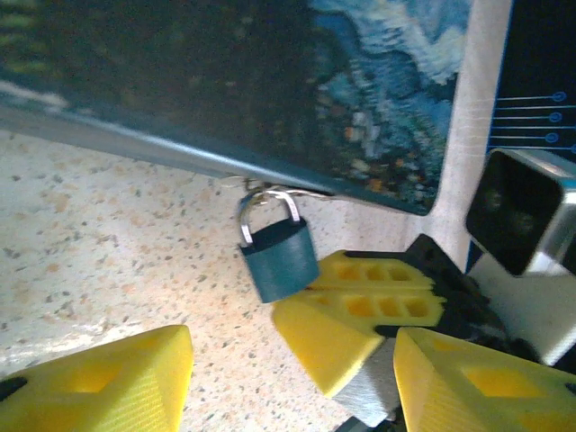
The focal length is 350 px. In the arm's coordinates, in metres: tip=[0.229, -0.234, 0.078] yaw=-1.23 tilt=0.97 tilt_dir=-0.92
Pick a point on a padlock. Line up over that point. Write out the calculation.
Padlock: pixel (279, 254)
Spot straight below the gripper: (149, 283)
Gap right in the picture ≈ 0.017 m
Gap up in the picture ≈ 0.016 m
Picture right, in the arm's axes = (cos(yaw), sin(yaw)) = (cos(-1.23), sin(-1.23)) = (0.334, -0.942)
Picture up, in the arm's axes = (-sin(yaw), cos(yaw)) = (0.942, 0.334)
Move = gap right × picture right + gap up × picture up = 0.017 × (0.334, -0.942) + 0.016 × (0.942, 0.334) = (0.021, -0.011) m
Target = tip + move = (0.229, -0.234) + (0.021, -0.011) = (0.250, -0.245) m
Distance to move = √(0.021² + (-0.011)²) = 0.024 m
Already lined up (within 0.02 m)? 0.024 ≥ 0.02, so no
